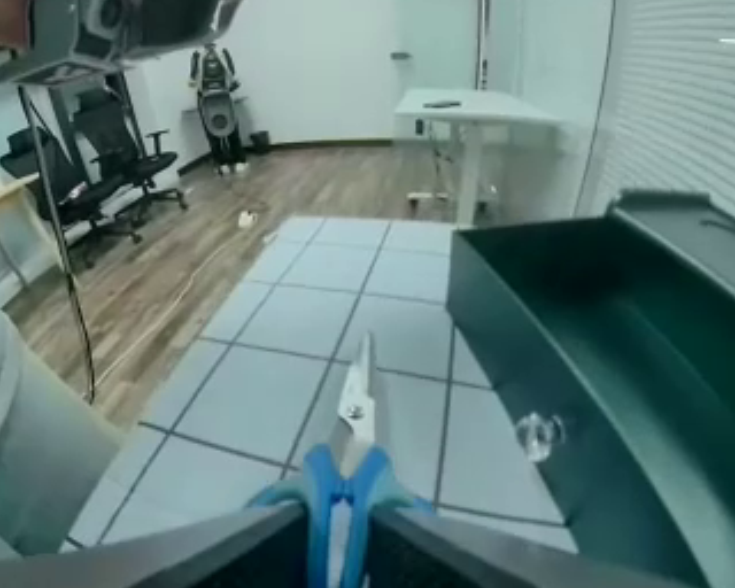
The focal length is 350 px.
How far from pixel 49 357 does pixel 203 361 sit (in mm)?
1932

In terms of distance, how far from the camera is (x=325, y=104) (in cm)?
398.6

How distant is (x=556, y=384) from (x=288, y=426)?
12.5 centimetres

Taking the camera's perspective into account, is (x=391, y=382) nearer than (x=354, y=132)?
Yes

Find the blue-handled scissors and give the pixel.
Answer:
(336,527)

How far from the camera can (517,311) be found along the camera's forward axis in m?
0.147

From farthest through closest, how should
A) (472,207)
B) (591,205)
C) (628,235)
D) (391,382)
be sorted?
(472,207)
(591,205)
(628,235)
(391,382)

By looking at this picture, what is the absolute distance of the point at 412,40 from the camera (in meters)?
3.443

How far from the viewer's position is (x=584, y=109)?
98.2 cm

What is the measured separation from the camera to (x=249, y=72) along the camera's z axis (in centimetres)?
380.9

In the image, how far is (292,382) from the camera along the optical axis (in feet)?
0.609

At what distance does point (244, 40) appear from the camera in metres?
3.581

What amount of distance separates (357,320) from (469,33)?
434.9 centimetres

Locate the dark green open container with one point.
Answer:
(685,414)

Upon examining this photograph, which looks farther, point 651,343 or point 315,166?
point 315,166

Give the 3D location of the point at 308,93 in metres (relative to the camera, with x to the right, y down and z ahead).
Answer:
(-0.676, -2.461, 3.923)

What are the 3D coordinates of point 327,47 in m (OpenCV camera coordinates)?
(-0.418, -2.857, 3.584)

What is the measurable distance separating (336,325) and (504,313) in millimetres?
109

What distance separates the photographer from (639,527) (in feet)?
0.279
